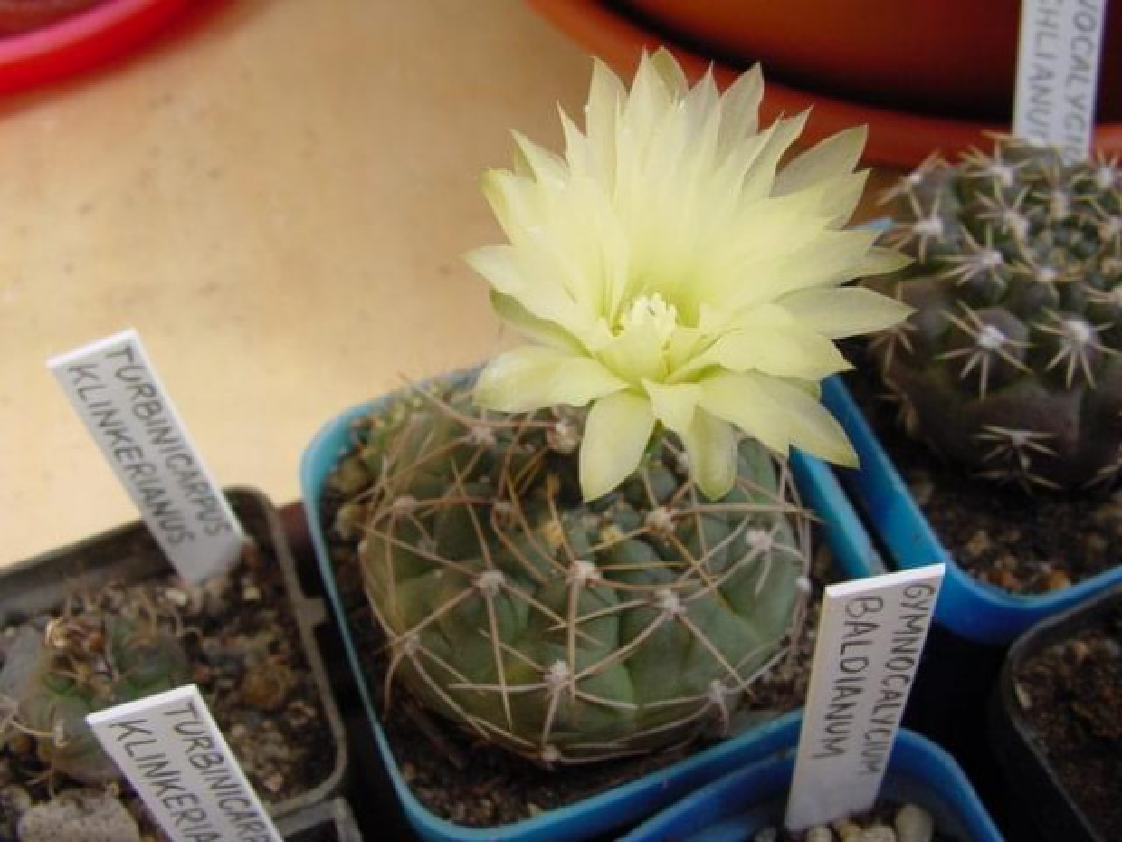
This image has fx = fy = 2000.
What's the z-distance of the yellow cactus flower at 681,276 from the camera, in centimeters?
25.9cm.

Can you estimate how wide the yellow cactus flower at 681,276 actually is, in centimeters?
5.5cm.

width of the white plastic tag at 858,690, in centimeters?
1.3cm.

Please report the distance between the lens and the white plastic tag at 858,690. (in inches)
10.7in.

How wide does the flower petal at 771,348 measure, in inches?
0.3in.

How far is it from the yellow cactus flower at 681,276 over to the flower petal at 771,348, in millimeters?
21mm.

